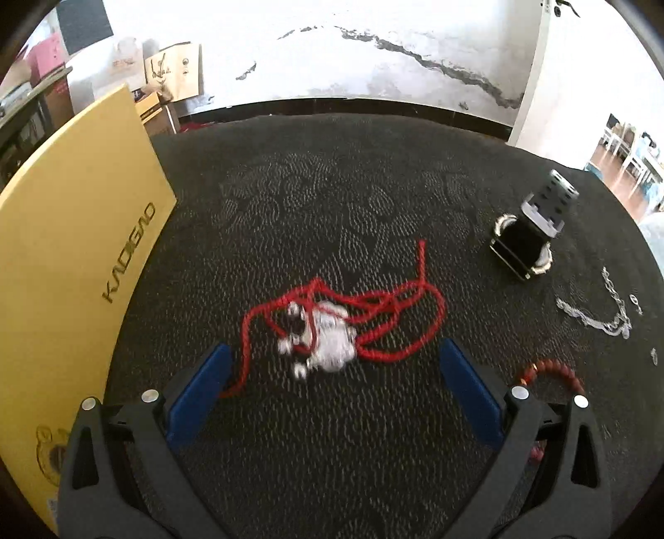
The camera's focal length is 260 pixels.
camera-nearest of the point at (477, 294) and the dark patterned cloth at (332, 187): The point at (477, 294).
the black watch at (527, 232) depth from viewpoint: 105 mm.
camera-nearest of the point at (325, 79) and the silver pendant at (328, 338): The silver pendant at (328, 338).
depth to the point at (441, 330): 118 mm.
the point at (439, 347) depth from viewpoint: 113 mm.
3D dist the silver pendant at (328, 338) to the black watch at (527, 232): 118 mm.
